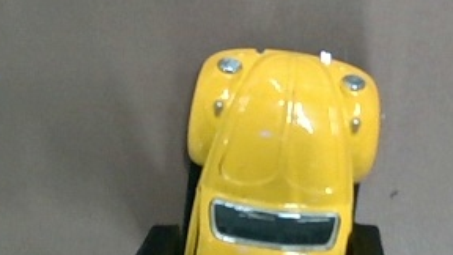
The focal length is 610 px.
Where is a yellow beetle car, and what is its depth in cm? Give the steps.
Pixel: (283, 123)
Edges: (188, 226), (346, 244)
Size in pixels = √((346 - 188)² + (244 - 226)²) = 159 px
True size ≈ 3.6 cm
Depth = focal length × true size / size in pixels = 610 × 3.6 / 159 = 13.8 cm
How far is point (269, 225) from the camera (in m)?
0.133
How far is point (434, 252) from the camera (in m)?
0.175
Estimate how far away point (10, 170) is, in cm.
16.2
